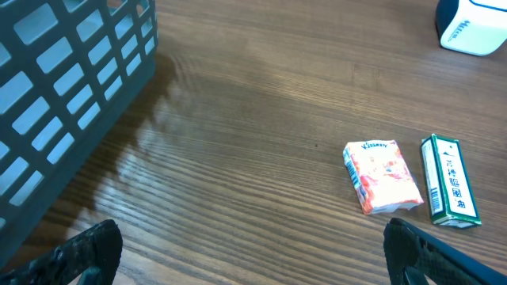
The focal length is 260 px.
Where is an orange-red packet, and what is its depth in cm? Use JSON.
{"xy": [383, 180], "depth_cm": 24.4}
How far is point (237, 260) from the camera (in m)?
0.222
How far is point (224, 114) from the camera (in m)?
0.305
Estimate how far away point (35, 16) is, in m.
0.153
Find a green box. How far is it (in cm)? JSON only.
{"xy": [453, 207], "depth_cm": 23.8}
